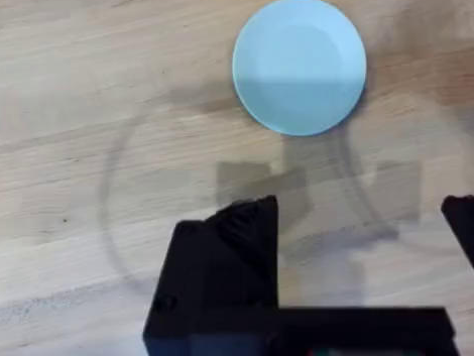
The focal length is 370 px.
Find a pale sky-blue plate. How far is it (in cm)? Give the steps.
Location: (299, 51)
Endpoints: (233, 66), (365, 66)
Span in pixels = 365 - 233 = 132 px
True span ≈ 11.3 cm
Depth = focal length × true span / span in pixels = 370 × 11.3 / 132 = 31.7 cm
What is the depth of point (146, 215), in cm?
33.0
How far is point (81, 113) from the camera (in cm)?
31.4
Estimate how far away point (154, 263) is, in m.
0.34
